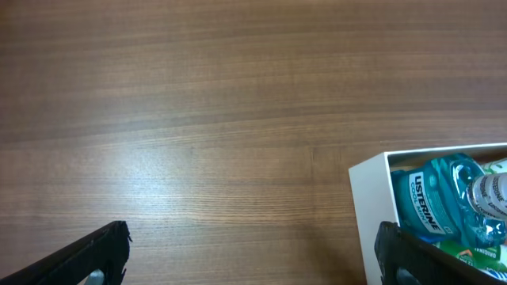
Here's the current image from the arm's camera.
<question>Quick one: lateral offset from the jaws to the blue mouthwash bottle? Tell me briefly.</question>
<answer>6.2 inches right, more or less.</answer>
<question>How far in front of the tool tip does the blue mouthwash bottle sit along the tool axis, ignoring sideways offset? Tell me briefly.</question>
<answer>Approx. 3.6 inches.</answer>
